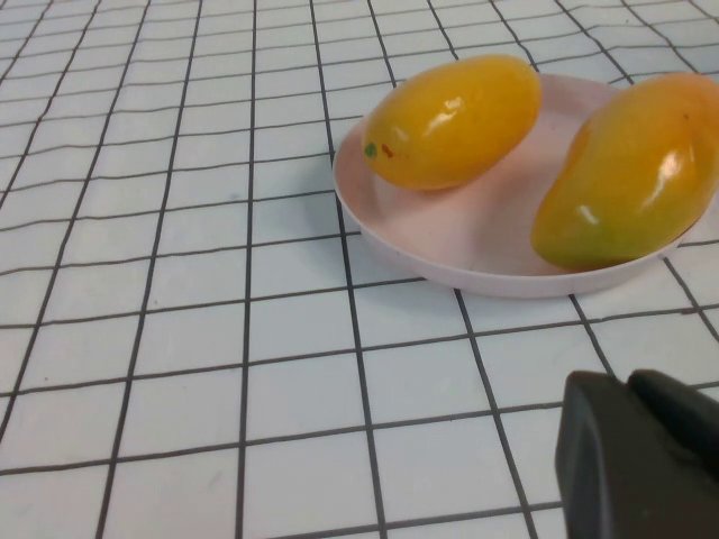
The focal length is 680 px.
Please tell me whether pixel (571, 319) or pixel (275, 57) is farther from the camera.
Pixel (275, 57).
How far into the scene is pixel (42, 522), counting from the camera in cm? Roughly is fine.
24cm.
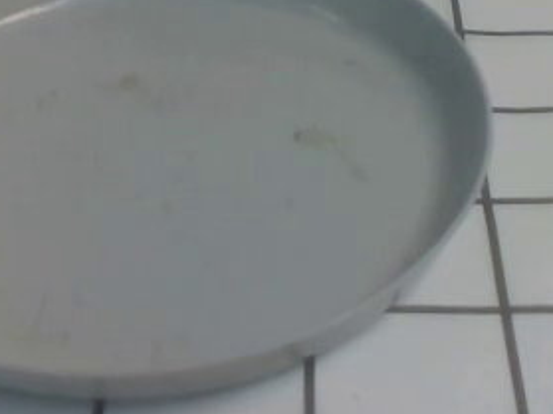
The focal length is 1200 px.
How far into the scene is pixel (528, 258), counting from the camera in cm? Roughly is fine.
33cm.
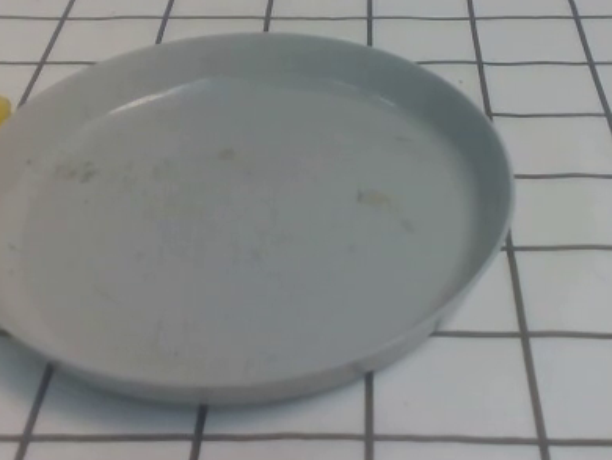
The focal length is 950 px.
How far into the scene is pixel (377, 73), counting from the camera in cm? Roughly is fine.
41cm.
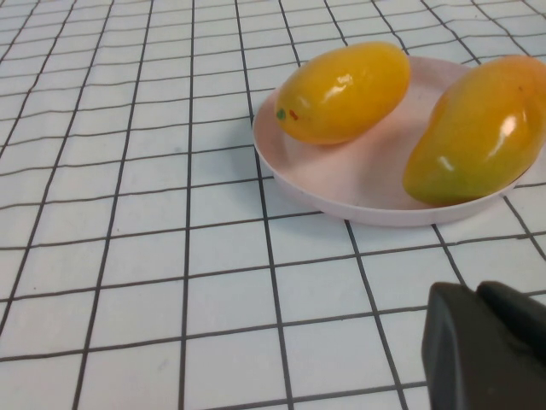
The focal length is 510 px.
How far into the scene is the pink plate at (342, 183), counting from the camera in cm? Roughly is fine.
33cm.
